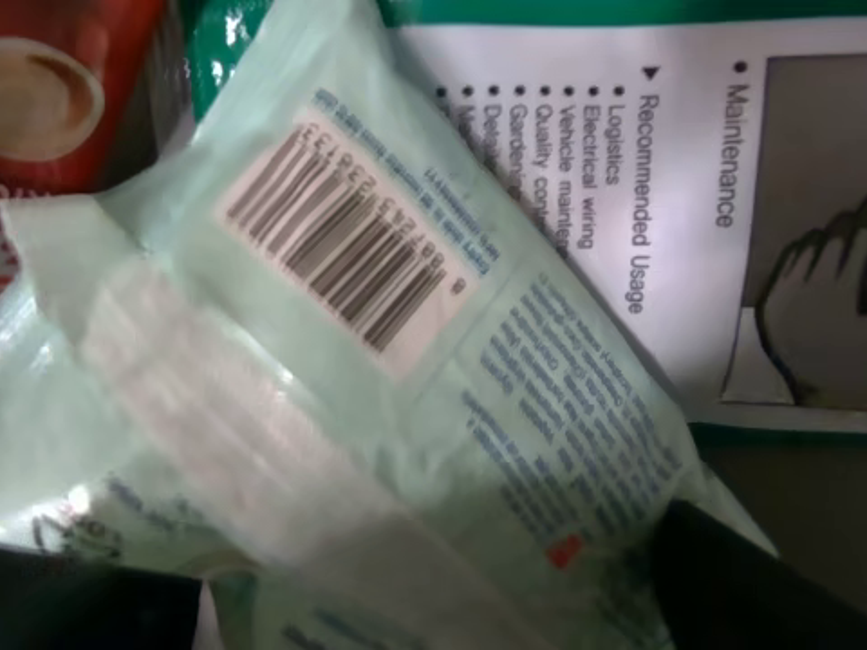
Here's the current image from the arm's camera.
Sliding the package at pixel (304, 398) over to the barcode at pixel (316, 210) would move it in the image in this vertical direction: up.
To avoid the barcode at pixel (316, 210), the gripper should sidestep right.
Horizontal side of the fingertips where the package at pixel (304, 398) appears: left
